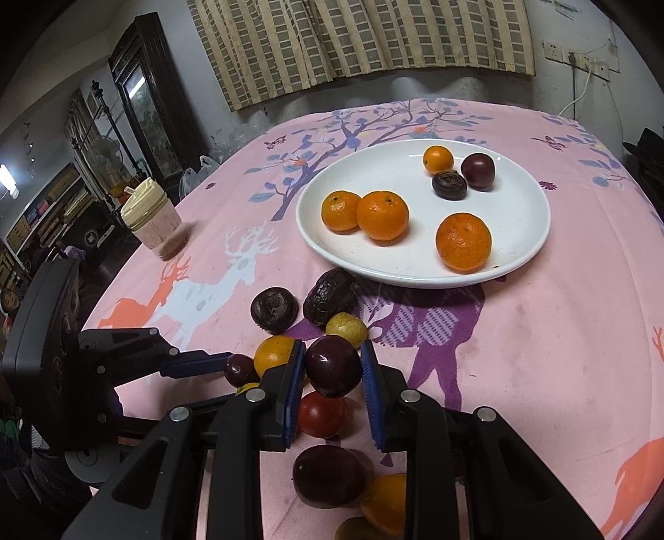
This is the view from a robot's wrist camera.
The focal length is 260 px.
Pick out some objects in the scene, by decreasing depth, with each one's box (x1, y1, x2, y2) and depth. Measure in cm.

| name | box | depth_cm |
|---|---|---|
| clear plastic bag | [210, 113, 271, 163] | 127.5 |
| clear plastic bag | [179, 156, 220, 200] | 108.7 |
| white plate | [296, 139, 550, 289] | 20.0 |
| black dried date | [303, 268, 355, 328] | 16.7 |
| yellow-green round fruit | [325, 312, 368, 348] | 16.2 |
| red cherry tomato | [298, 391, 348, 439] | 12.6 |

